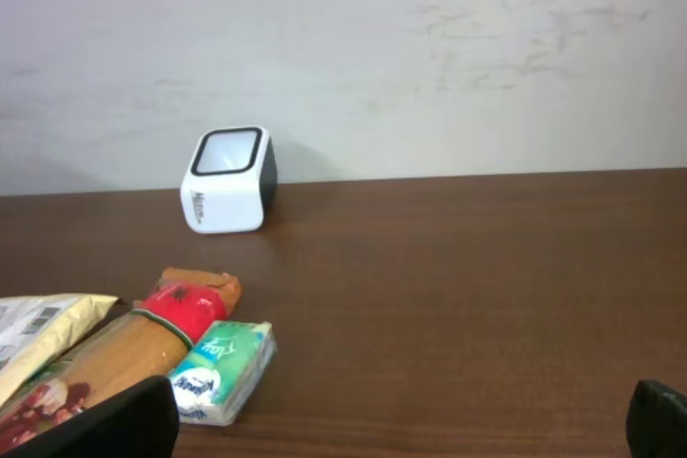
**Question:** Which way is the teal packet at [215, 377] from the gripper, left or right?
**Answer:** left

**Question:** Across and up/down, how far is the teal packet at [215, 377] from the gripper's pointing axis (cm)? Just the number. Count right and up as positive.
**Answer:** (-12.1, -13.9)

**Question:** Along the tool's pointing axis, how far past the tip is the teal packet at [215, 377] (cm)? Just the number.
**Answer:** 16.0

